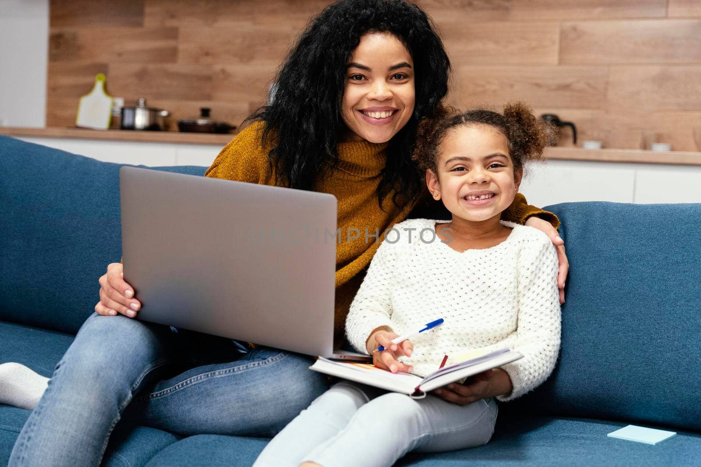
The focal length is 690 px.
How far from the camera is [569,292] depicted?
1.40m

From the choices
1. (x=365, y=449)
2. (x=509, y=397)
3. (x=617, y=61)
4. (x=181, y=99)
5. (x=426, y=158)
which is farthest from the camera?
(x=181, y=99)

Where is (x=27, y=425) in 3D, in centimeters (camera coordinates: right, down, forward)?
(-52, 31, 110)

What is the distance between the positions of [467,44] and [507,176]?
184 centimetres

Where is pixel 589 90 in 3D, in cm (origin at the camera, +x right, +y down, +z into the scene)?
(100, -60, 289)

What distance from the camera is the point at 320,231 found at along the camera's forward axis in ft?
3.54

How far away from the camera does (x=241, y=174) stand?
1492 mm

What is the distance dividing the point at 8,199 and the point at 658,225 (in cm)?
157

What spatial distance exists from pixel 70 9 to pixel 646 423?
11.5 feet

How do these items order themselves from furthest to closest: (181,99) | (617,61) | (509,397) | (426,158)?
1. (181,99)
2. (617,61)
3. (426,158)
4. (509,397)

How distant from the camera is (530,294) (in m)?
1.31

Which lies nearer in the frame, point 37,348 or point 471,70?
point 37,348

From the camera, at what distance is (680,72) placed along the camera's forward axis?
109 inches

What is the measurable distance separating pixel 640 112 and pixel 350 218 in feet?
6.08

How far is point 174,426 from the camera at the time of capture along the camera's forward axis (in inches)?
50.3

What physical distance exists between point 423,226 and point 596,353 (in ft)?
1.40

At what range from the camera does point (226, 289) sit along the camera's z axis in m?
1.19

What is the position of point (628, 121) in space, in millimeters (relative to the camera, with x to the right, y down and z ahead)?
(1151, -466, 2861)

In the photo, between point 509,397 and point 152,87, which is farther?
point 152,87

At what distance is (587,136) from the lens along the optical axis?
2920 millimetres

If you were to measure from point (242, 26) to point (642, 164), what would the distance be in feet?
6.55

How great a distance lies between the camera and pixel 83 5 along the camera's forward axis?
3.68m
